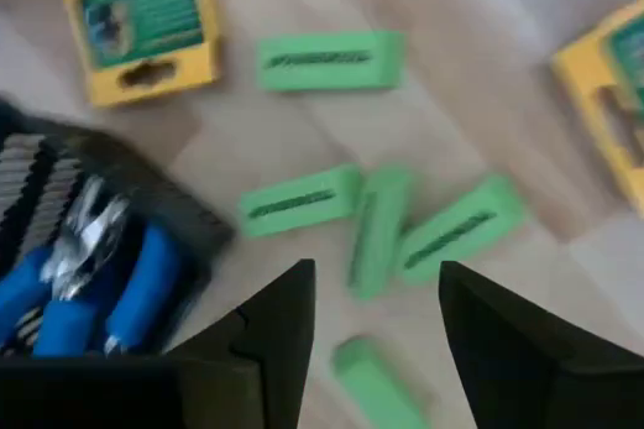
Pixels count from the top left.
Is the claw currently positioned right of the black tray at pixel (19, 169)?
Yes.

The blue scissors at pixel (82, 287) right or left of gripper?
Left.

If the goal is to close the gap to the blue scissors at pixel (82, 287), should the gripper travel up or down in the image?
Down.

